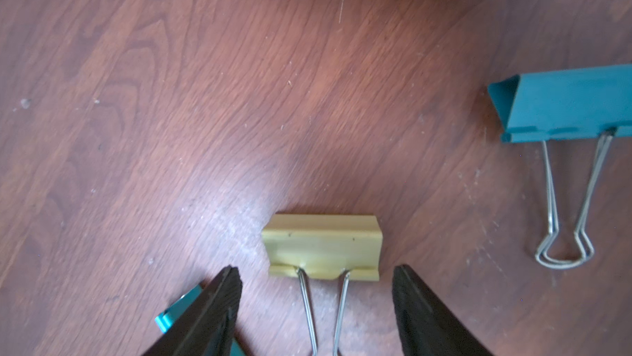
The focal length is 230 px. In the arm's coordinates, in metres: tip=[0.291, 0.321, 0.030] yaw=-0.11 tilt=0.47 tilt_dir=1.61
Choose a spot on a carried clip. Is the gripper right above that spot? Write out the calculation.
Carried clip: at (593, 102)
Where the gripper would land: (322, 267)
Offset right in the picture ≈ 0.106 m
Offset up in the picture ≈ 0.067 m
Picture right, in the arm's axes = (cos(yaw), sin(yaw)) = (cos(-0.11), sin(-0.11)) = (0.994, -0.110)
Picture up, in the arm's axes = (-sin(yaw), cos(yaw)) = (0.110, 0.994)
Move = offset right × picture right + offset up × picture up = 0.106 × (0.994, -0.110) + 0.067 × (0.110, 0.994) = (0.113, 0.055) m
Goal = tip + move = (0.291, 0.321) + (0.113, 0.055) = (0.404, 0.376) m
Distance to move = √(0.113² + 0.055²) = 0.126 m
Lined up (within 0.02 m)? 0.126 ≥ 0.02, so no
